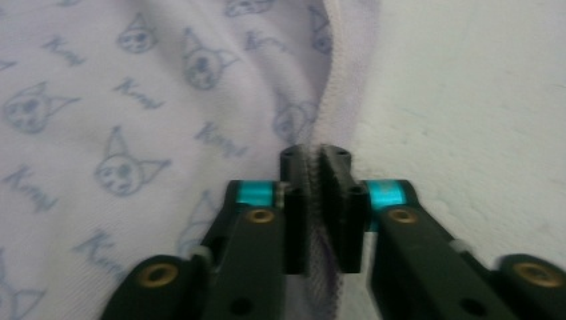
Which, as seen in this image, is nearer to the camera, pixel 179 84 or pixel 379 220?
pixel 379 220

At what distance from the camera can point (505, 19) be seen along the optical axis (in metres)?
0.153

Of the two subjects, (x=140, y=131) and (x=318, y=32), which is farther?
(x=318, y=32)

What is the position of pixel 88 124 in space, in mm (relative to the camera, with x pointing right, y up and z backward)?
(-86, 15, -128)

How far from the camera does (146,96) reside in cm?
12.3

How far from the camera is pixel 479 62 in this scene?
14.0cm

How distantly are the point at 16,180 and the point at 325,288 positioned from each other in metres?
0.127

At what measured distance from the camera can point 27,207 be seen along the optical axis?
0.364ft

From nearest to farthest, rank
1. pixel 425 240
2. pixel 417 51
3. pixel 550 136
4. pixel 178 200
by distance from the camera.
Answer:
pixel 425 240 → pixel 178 200 → pixel 550 136 → pixel 417 51

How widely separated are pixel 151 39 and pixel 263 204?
0.119 meters

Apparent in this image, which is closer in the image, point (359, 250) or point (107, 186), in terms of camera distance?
point (359, 250)

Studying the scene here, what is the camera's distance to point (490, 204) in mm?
109

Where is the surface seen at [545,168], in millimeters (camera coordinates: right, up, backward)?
(105, -4, -115)

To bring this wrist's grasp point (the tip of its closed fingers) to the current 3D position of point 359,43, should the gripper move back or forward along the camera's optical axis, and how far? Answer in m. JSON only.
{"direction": "forward", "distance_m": 0.027}

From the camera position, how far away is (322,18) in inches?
5.92

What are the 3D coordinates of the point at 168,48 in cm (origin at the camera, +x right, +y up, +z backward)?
(-5.5, 5.4, -13.9)

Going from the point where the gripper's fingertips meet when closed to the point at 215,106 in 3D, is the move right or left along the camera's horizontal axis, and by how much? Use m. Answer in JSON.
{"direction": "left", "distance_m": 0.036}

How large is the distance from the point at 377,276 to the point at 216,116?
8.2cm

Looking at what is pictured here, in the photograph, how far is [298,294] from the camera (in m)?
0.084

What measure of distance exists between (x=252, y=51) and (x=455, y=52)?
0.329ft

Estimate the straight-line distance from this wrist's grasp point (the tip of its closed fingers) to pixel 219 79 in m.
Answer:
0.057

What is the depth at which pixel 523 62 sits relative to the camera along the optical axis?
5.48 inches

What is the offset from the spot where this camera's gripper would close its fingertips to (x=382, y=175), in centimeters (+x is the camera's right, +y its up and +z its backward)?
(3.1, 0.0, -0.2)

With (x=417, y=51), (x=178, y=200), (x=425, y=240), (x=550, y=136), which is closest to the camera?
(x=425, y=240)

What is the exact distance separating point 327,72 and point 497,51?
3.47 inches

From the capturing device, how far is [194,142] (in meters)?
0.111

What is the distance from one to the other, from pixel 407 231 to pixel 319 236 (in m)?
0.030
